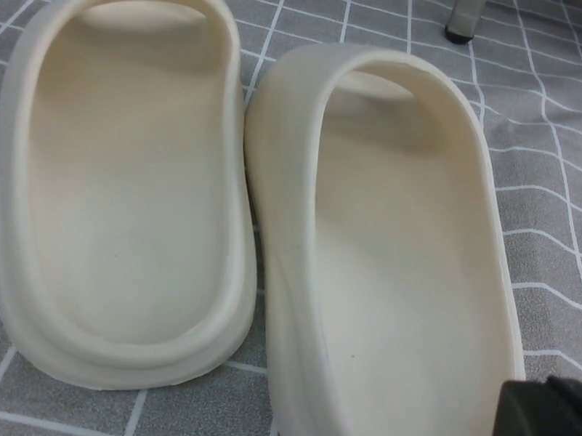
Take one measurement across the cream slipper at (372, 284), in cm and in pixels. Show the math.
Real span ≈ 9.7 cm
Endpoints: (265, 296), (508, 271)
Span in pixels = √((508 - 265)² + (296 - 271)²) = 244 px
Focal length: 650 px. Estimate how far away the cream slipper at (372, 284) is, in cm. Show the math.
Depth = focal length · real span / span in pixels = 650 · 9.7 / 244 = 25.8 cm
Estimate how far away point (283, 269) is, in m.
0.252
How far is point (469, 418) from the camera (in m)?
0.229
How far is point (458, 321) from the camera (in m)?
0.260
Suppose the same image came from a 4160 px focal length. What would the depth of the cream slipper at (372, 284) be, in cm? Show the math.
Depth = focal length · real span / span in pixels = 4160 · 9.7 / 244 = 165.4 cm
